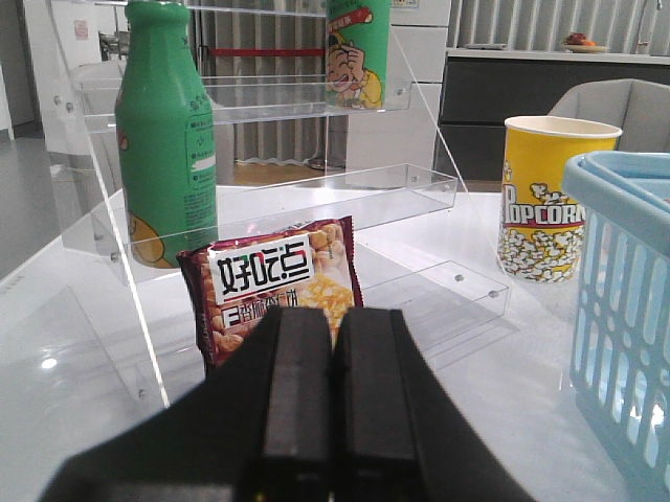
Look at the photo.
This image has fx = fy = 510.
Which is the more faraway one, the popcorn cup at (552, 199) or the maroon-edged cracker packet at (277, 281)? popcorn cup
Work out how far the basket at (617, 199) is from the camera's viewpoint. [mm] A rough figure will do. 295
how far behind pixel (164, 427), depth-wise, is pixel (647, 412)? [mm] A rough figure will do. 240
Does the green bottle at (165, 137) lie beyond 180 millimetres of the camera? yes
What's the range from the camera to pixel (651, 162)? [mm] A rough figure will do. 389
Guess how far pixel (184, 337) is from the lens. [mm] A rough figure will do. 475
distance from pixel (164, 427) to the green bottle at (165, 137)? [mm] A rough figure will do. 303
